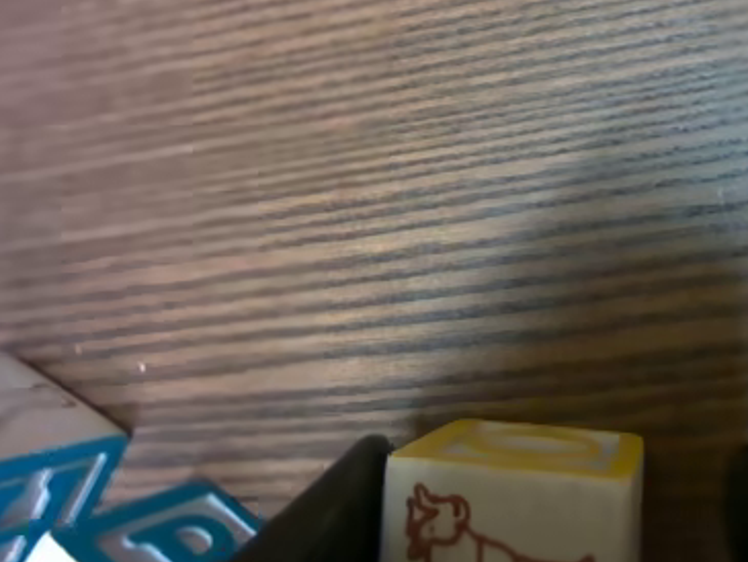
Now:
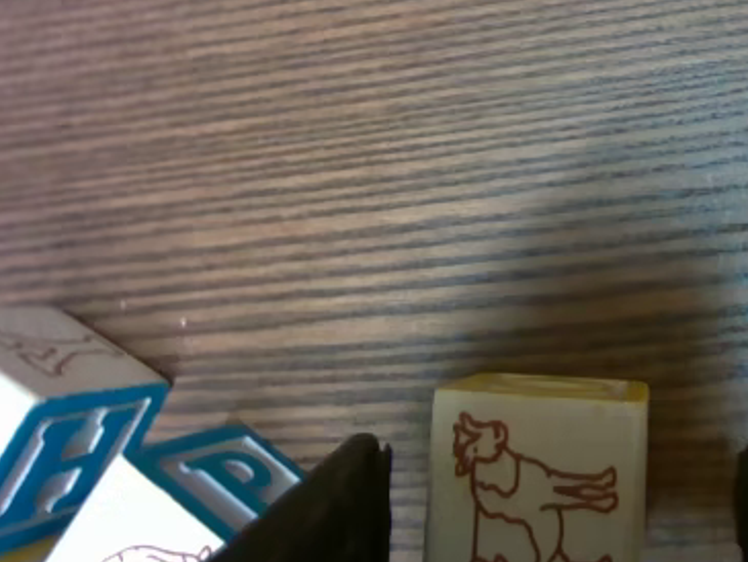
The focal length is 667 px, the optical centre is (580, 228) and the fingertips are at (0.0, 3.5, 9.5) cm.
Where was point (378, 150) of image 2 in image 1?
[350, 171]
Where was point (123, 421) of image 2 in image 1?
[73, 481]
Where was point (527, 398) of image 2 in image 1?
[492, 470]
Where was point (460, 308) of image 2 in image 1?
[442, 347]
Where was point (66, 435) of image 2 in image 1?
[2, 504]
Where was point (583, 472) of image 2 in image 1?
[556, 560]
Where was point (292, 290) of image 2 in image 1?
[258, 329]
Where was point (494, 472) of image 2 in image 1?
[453, 557]
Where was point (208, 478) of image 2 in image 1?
[154, 553]
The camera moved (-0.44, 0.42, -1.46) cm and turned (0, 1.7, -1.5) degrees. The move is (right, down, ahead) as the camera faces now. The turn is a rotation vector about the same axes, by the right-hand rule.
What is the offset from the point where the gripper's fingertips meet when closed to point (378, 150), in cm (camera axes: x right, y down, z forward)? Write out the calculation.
Match in image 1: (350, 171)
Lens distortion: small
Corrected for the turn = (350, 171) rotated by (0, -1.7, 1.5) degrees = (329, 164)
Disparity in x = 329 − 378 = -49 px
Pixels from centre = 329 − 580 = -251 px
Depth = (focal length × move right − pixels from centre × move ahead) ÷ disparity = (667 × (-0.44) − (-251) × (-1.46)) ÷ (-49) = (-293.48 − 366.46) ÷ (-49) = -659.94 ÷ (-49) = 13.5 cm
Right of the camera = (x − centre x) × depth ÷ focal length = (378 − 580) × 13.5 ÷ 667 = -4.1 cm
Down from the camera = (y − centre y) × depth ÷ focal length = (150 − 228) × 13.5 ÷ 667 = -1.6 cm
Offset = (right, down, depth) − fingertips = (-4.1, -1.6, 13.5) − (0.0, 3.5, 9.5) = (-4.1, -5.1, 4.0) cm
Would the fingertips close on that exact spot? no
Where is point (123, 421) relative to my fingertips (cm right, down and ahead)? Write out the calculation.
Match in image 1: (73, 481)
Lens distortion: small
Corrected for the turn = (73, 481) rotated by (0, -1.7, 1.5) degrees = (34, 473)
Disparity in x = 34 − 123 = -89 px
Pixels from centre = 34 − 580 = -546 px
Depth = (focal length × move right − pixels from centre × move ahead) ÷ disparity = (667 × (-0.44) − (-546) × (-1.46)) ÷ (-89) = (-293.48 − 797.16) ÷ (-89) = -1090.64 ÷ (-89) = 12.3 cm
Right of the camera ≈ -8.6 cm
Down from the camera ≈ 3.6 cm
Offset = (right, down, depth) − fingertips = (-8.6, 3.6, 12.3) − (0.0, 3.5, 9.5) = (-8.6, 0.1, 2.8) cm
Would the fingertips close on that exact spot? no
